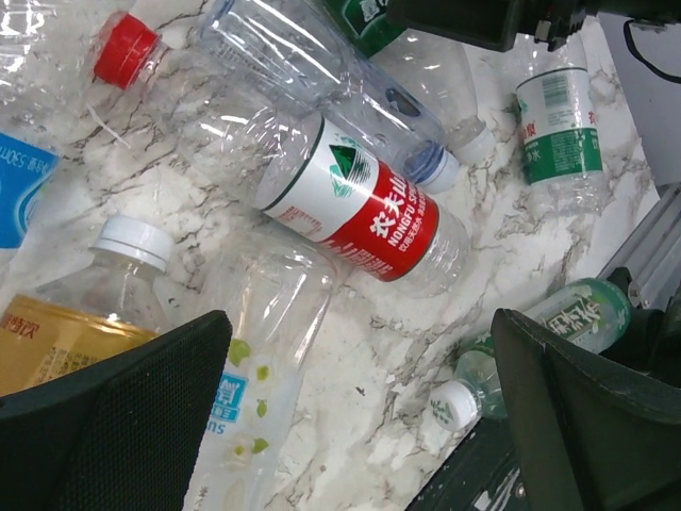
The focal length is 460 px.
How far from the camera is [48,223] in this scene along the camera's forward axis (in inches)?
9.05

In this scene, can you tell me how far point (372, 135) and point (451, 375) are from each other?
7.58 inches

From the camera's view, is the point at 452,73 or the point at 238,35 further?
the point at 452,73

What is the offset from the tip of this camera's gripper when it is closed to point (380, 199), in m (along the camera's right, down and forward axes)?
(0.016, -0.051, 0.106)

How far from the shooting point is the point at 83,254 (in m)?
0.24

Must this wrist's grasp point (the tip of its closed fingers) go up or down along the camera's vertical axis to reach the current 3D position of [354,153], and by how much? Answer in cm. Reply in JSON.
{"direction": "up", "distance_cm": 7.5}

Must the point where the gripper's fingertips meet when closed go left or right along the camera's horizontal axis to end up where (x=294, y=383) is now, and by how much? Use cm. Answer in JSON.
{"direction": "left", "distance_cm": 2.8}

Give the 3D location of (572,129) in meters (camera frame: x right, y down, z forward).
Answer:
(0.201, -0.109, 0.381)

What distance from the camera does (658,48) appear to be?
0.54 metres

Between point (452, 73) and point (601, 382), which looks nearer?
point (601, 382)

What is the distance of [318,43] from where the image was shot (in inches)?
12.19

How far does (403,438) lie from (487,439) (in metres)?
0.09

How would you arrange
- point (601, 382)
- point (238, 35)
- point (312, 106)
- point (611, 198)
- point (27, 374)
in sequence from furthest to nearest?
point (611, 198)
point (312, 106)
point (238, 35)
point (27, 374)
point (601, 382)

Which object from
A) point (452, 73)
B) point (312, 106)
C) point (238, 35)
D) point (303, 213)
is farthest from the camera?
point (452, 73)

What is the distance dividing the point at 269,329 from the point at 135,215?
99 millimetres

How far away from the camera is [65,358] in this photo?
0.17 meters

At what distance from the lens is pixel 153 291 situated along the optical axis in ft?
0.77

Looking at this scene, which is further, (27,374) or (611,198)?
(611,198)

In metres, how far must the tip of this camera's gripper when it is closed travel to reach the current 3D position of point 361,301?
0.17

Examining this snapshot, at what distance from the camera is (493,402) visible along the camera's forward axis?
1.023ft

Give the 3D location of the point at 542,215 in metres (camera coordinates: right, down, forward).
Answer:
(0.199, -0.039, 0.439)

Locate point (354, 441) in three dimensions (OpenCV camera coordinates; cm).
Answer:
(1.0, 12.4, 30.5)

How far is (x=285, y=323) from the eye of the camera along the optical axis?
218mm

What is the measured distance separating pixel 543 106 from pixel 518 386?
34.4 cm

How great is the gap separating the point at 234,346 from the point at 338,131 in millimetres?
126

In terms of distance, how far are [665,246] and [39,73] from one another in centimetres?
67.4

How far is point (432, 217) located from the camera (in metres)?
0.28
